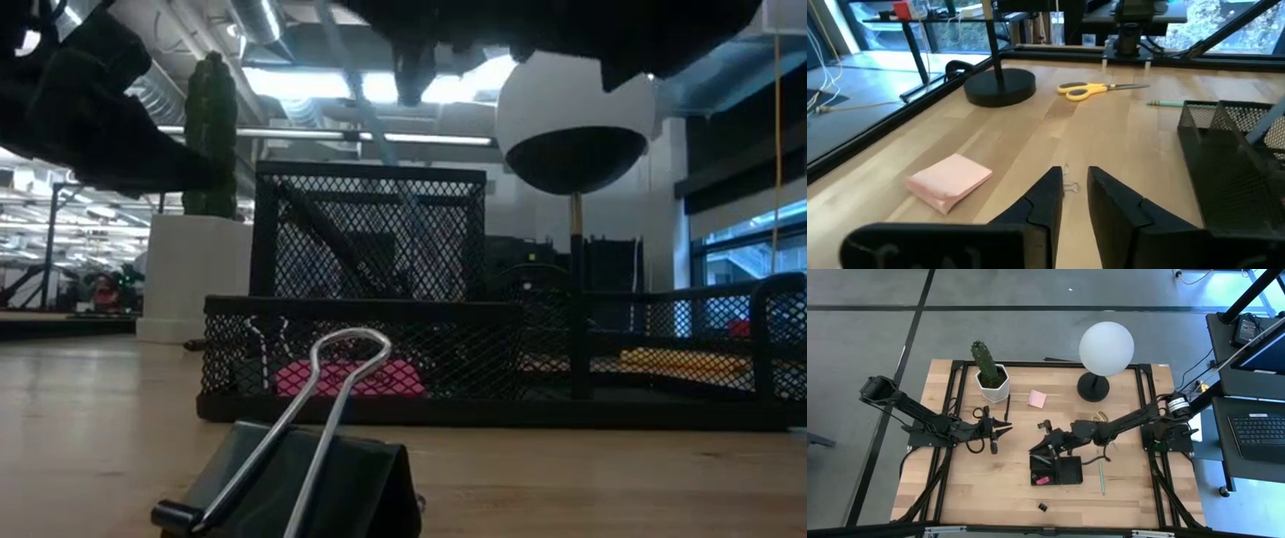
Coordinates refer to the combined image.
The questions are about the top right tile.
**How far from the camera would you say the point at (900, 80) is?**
316.1 centimeters.

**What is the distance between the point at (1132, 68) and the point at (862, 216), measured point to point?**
That's roughly 61.2 centimeters.

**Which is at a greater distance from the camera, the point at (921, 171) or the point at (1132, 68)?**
The point at (1132, 68), it's more distant.

